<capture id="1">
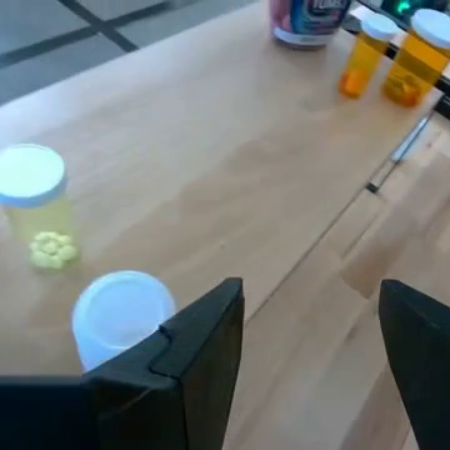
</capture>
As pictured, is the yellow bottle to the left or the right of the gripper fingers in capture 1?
Right.
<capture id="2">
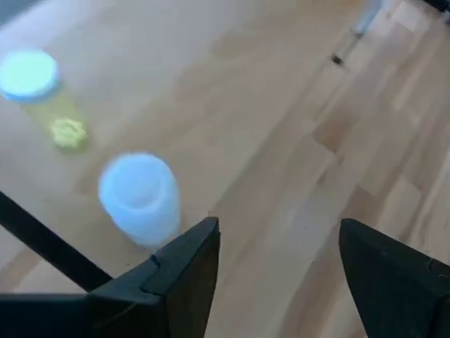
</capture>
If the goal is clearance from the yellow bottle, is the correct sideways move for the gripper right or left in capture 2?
Right.
